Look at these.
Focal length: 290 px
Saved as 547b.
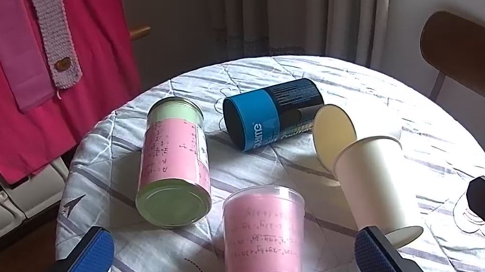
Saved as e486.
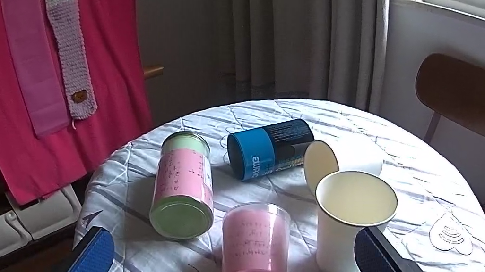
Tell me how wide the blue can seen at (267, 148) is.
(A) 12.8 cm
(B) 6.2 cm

B

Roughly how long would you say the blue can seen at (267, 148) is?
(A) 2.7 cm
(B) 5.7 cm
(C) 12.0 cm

C

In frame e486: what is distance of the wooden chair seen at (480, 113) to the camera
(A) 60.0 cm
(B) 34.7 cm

A

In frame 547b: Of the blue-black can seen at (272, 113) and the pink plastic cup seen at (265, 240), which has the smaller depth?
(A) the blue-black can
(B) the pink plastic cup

B

